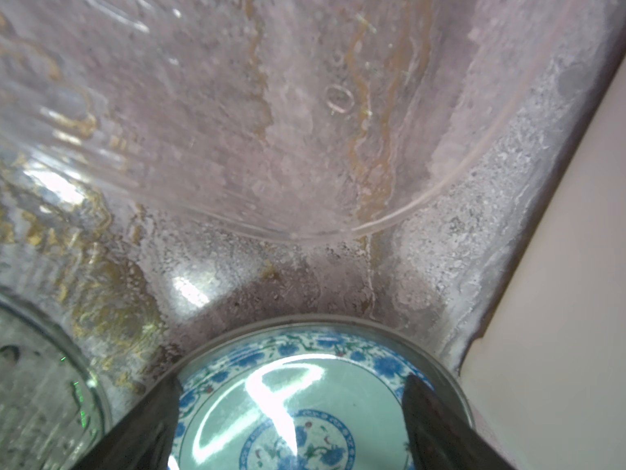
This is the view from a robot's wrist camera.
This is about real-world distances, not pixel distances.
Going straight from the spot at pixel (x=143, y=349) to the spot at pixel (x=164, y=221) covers 48 millimetres.
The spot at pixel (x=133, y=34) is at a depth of 61 millimetres.
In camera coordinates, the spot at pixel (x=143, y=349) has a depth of 95 millimetres.
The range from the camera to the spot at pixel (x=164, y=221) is 80 millimetres.
